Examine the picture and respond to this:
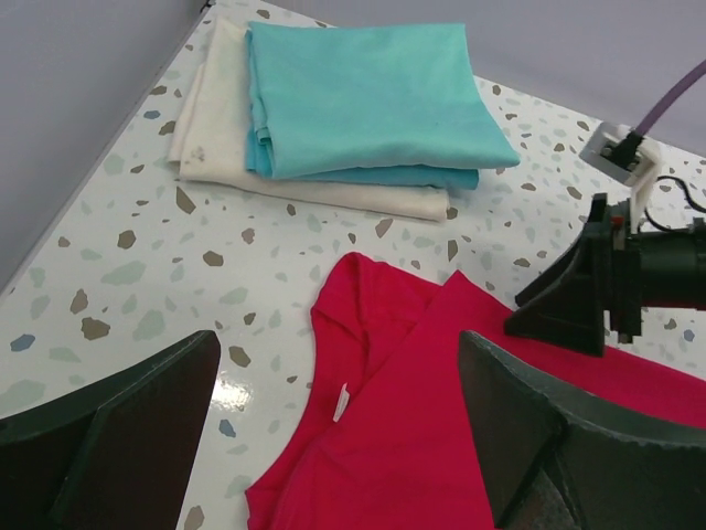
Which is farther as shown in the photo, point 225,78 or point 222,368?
point 225,78

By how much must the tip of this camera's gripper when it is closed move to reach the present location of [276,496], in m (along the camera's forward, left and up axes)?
(0.154, 0.051, -0.137)

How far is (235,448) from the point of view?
317 millimetres

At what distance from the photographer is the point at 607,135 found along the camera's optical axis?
281 mm

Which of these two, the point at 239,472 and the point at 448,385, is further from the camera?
the point at 448,385

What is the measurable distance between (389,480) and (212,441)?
0.14m

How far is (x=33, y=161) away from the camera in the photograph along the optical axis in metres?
0.36

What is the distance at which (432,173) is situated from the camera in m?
0.42

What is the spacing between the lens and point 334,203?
426 mm

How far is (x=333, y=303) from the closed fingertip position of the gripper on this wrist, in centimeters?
22.4

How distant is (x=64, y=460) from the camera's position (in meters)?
0.07

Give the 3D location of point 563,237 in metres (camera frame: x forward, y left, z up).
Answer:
(0.480, -0.228, 0.034)

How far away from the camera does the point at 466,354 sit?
0.14 metres

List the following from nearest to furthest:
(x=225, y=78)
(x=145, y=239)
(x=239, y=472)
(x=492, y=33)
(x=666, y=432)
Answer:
(x=666, y=432) < (x=239, y=472) < (x=145, y=239) < (x=225, y=78) < (x=492, y=33)

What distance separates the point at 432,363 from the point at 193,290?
0.701ft

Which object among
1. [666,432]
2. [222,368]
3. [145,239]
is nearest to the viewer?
[666,432]

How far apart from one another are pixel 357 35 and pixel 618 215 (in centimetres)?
33.2

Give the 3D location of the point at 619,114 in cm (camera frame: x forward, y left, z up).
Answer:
(61.1, -37.2, 22.1)

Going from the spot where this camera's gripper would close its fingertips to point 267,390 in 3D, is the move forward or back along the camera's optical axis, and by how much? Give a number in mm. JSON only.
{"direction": "forward", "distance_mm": 193}

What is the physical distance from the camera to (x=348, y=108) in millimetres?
384

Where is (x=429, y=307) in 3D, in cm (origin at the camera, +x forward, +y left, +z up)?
(39.4, -6.4, -3.6)

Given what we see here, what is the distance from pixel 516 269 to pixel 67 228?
42.3 centimetres

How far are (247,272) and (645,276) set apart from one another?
1.023 ft

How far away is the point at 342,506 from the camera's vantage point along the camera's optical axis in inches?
12.04

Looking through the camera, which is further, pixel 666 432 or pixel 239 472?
pixel 239 472

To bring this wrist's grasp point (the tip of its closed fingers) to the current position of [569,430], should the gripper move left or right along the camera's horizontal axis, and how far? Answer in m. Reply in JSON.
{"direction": "right", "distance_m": 0.043}

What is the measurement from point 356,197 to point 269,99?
0.12m
